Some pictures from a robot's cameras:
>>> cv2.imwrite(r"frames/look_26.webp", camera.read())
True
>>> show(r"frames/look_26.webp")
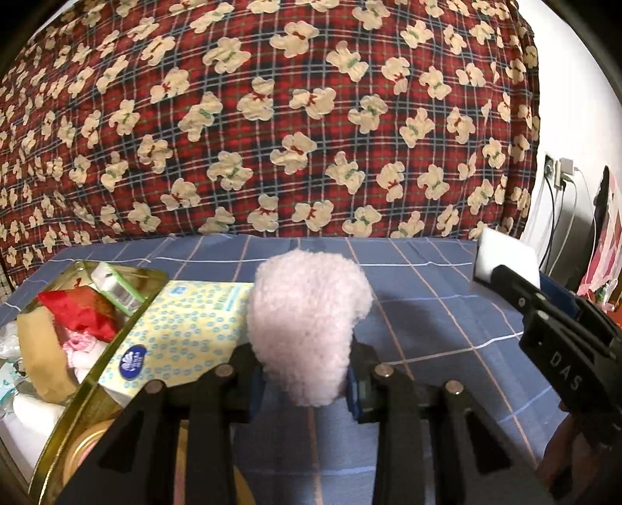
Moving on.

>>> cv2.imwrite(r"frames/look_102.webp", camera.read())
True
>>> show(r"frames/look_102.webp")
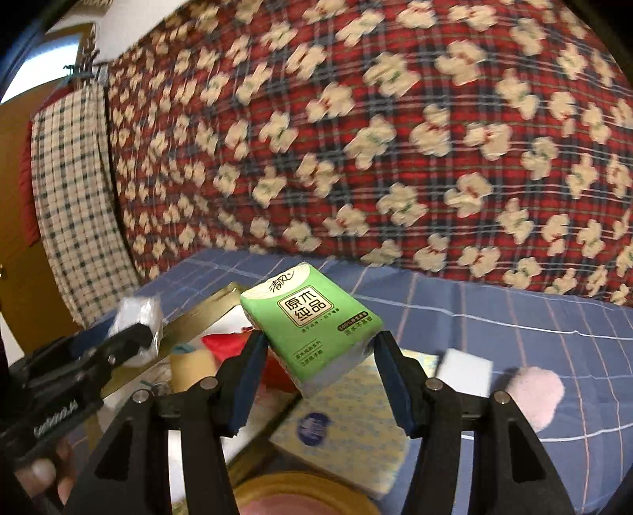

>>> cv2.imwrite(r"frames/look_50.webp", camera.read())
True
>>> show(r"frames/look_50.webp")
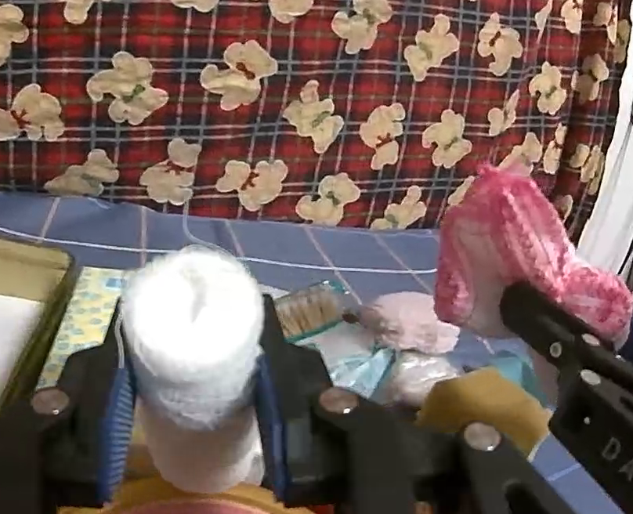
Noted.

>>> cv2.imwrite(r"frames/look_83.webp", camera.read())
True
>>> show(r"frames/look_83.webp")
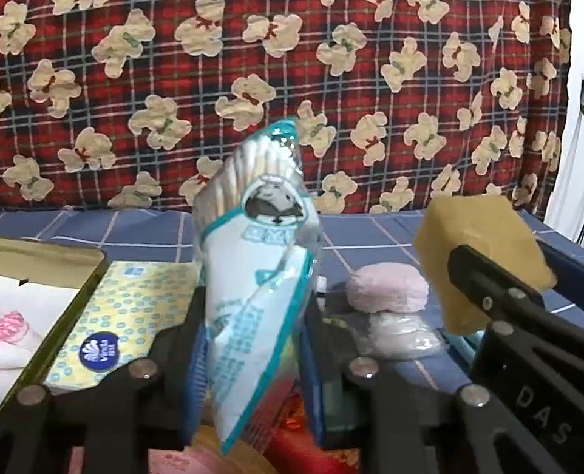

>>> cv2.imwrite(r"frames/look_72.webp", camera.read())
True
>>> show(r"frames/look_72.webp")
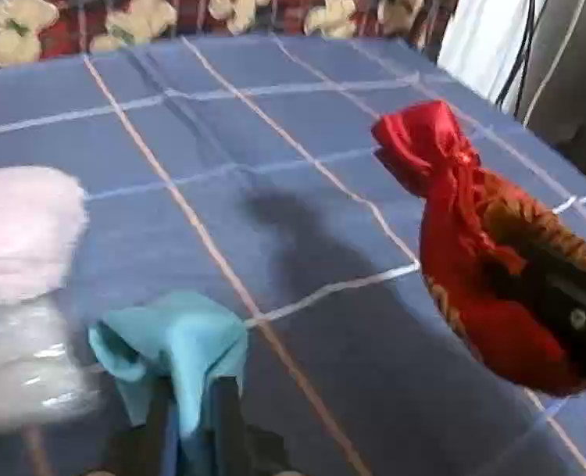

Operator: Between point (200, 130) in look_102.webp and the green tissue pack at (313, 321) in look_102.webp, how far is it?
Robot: 51.8 cm
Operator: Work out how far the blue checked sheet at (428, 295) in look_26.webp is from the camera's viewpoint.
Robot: 28.2 cm
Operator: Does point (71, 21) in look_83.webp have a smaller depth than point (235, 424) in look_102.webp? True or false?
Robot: False
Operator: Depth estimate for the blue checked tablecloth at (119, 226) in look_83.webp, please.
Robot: 41.6 cm
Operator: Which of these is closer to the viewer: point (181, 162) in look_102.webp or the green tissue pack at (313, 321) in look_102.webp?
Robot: The green tissue pack at (313, 321) in look_102.webp
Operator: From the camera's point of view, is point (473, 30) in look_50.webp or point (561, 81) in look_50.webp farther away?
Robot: Point (561, 81) in look_50.webp
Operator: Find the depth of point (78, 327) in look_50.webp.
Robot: 19.2 cm
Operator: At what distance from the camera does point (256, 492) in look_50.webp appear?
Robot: 14.6 cm
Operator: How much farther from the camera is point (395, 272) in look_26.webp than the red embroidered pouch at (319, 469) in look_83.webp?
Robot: 20.8 cm
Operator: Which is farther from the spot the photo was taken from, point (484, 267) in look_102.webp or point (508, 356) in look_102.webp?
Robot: Point (484, 267) in look_102.webp
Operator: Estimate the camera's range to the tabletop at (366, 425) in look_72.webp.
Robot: 15.2 cm
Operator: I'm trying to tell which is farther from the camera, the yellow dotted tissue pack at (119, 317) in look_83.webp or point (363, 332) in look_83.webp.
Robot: Point (363, 332) in look_83.webp
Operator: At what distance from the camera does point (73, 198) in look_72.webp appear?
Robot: 16.2 cm
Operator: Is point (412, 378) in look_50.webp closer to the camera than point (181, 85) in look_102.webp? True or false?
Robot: True
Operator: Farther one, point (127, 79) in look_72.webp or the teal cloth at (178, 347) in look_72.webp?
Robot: Point (127, 79) in look_72.webp
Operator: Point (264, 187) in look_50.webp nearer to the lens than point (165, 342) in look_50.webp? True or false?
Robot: False
